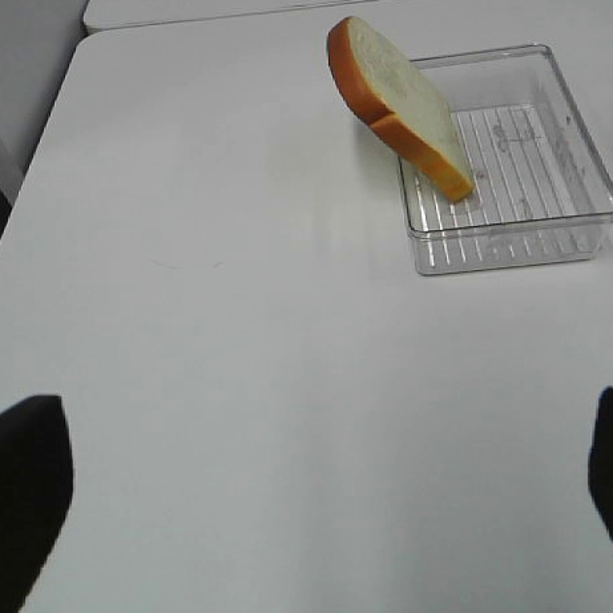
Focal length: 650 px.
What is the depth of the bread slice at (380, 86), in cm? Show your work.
Physical span ≈ 14.5 cm
Edge pixels: (329, 34), (472, 178)
Apparent span = √((472 - 329)² + (178 - 34)²) = 203 px
Distance from the camera = focal length × physical span / apparent span = 650 × 14.5 / 203 = 46.4 cm
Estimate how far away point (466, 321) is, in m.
0.421
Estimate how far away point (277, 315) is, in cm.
43.9
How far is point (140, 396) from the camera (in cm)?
40.9
